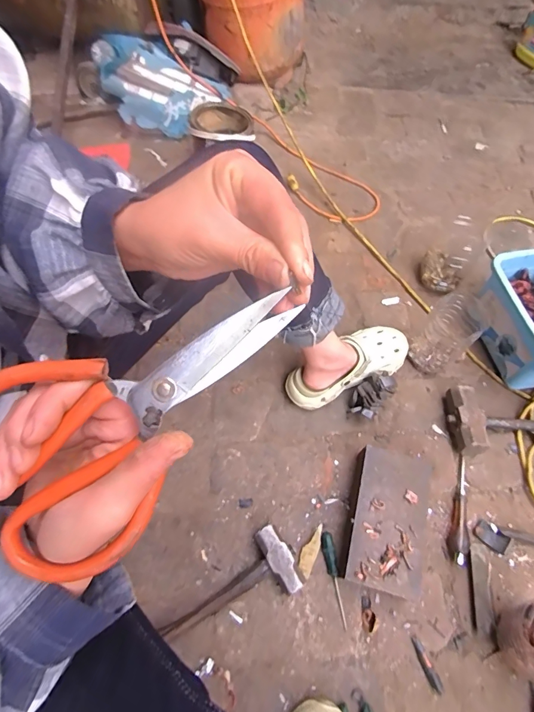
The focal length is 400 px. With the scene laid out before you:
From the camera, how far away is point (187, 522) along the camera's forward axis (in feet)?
2.304

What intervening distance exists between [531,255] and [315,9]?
1276mm

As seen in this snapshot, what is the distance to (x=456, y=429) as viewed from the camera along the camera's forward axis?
770mm

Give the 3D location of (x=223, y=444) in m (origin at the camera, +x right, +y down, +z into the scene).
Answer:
(-0.084, 0.170, 0.767)

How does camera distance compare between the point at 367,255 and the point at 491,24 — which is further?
the point at 491,24

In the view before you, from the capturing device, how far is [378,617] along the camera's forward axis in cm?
63.6

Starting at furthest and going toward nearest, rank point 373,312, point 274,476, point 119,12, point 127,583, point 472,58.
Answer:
point 472,58 > point 119,12 > point 373,312 > point 274,476 > point 127,583

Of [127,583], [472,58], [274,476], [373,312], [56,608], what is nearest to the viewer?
[56,608]

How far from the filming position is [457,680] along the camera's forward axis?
0.600 m

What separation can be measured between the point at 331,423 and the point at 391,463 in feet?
0.451

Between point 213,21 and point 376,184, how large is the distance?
2.166ft

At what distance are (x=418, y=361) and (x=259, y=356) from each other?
0.339 meters

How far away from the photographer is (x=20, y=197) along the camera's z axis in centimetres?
27.3

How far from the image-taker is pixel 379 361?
79.8 cm

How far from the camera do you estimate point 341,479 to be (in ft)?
2.444

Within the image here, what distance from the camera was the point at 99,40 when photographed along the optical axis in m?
1.103

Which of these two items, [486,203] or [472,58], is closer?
[486,203]

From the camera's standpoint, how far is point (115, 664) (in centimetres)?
27.2

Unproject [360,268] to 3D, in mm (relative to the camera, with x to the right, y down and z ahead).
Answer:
(230, -215, 976)

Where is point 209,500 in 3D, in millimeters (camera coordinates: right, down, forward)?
(-104, 264, 727)

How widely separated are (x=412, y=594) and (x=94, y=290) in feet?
2.048

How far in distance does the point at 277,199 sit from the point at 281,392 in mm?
637
